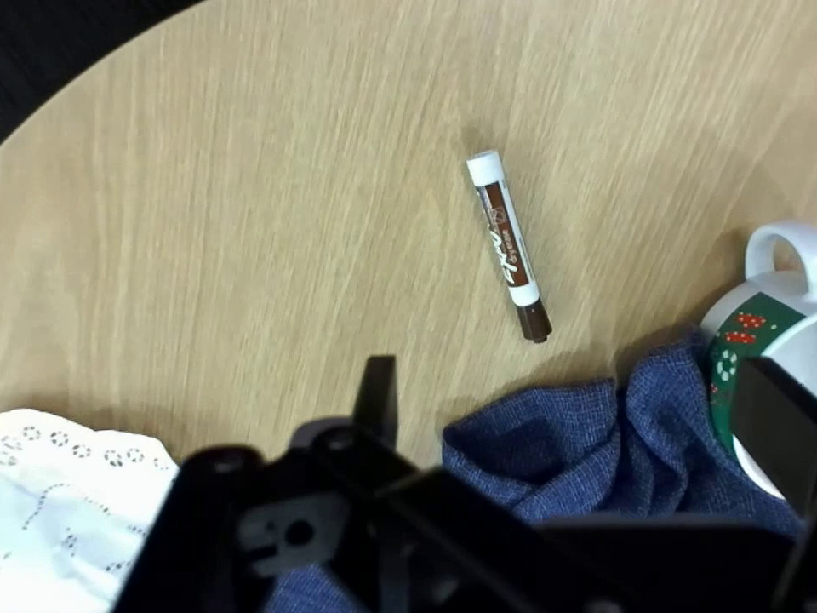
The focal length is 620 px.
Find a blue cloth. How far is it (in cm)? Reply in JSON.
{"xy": [563, 454], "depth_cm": 39.4}
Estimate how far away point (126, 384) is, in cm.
39.0
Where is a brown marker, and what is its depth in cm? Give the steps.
Pixel: (484, 164)
Edge pixels: (480, 153), (540, 342)
Apparent size = sqrt((540 - 480)^2 + (342 - 153)^2) = 198 px
True size: about 11.8 cm
Distance = focal length * true size / apparent size = 620 * 11.8 / 198 = 36.9 cm
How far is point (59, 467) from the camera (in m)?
0.400
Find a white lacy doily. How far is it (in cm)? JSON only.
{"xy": [26, 505], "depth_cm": 40.5}
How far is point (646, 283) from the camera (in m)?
0.387
